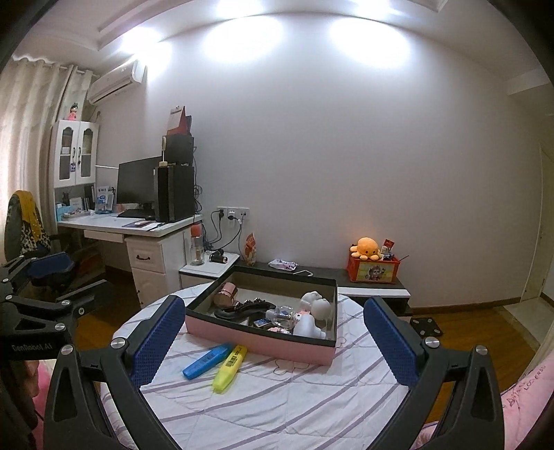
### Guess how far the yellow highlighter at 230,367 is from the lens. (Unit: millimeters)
281

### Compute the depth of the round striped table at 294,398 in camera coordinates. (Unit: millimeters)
238

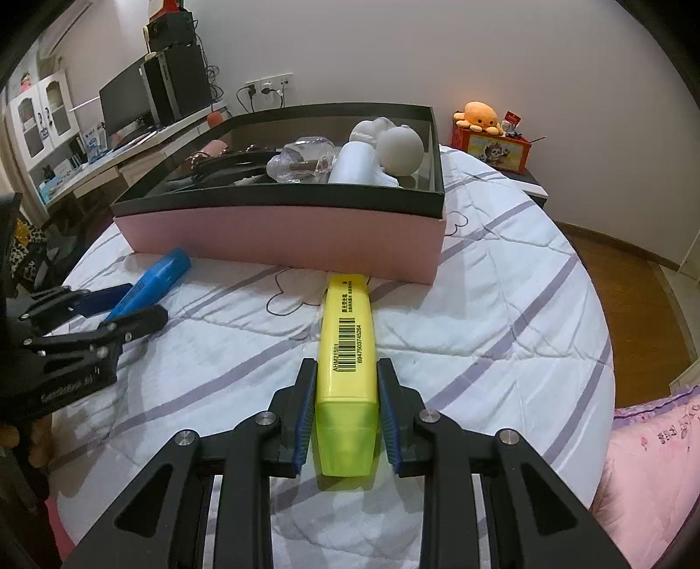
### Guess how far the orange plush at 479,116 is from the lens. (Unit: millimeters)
767

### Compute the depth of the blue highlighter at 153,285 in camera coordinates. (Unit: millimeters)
155

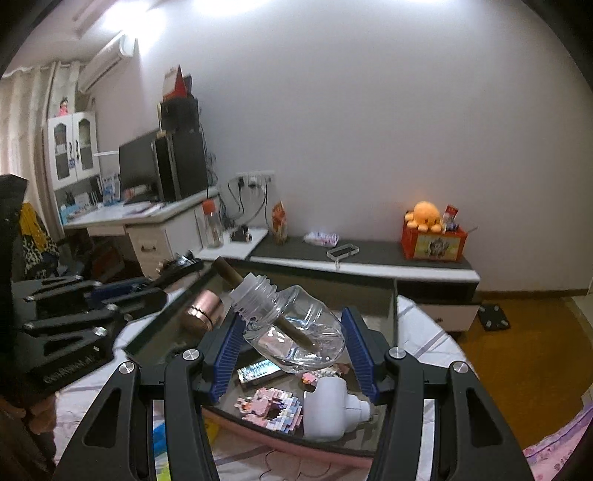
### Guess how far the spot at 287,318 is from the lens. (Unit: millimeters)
111

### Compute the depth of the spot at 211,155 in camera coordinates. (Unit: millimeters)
1244

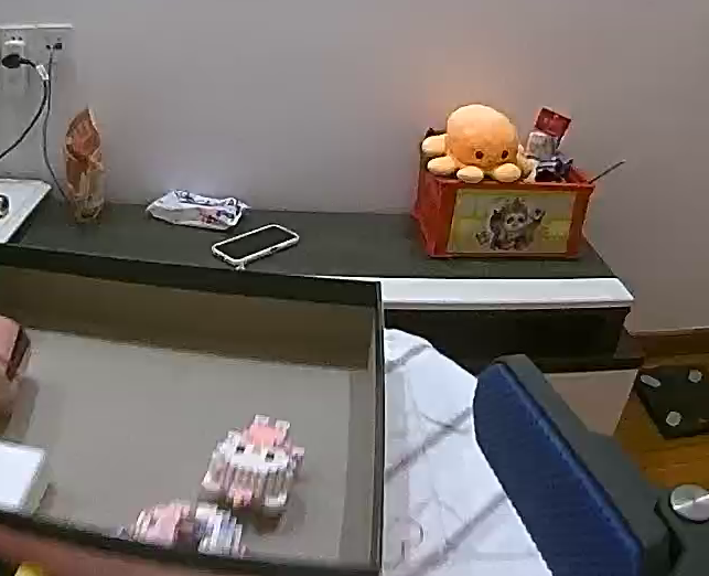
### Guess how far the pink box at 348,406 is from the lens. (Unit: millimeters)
419

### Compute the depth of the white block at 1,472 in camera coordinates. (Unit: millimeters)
297

